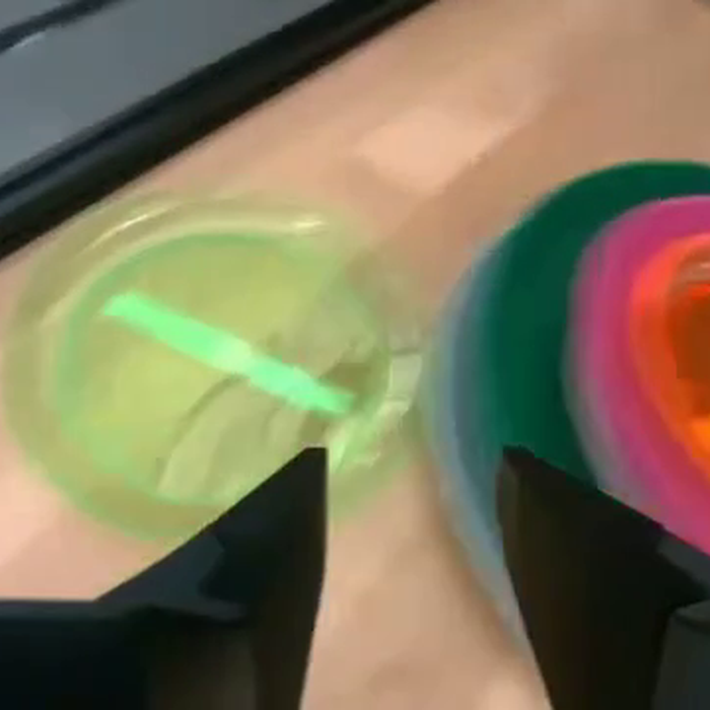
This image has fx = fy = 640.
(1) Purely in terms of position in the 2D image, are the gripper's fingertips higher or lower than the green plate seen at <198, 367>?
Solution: lower
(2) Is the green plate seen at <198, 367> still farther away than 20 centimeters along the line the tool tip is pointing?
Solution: no
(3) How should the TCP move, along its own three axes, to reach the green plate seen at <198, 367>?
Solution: 6.9 centimeters to the left, 3.0 centimeters down, 13.2 centimeters forward
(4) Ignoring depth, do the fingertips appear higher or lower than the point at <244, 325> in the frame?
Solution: lower
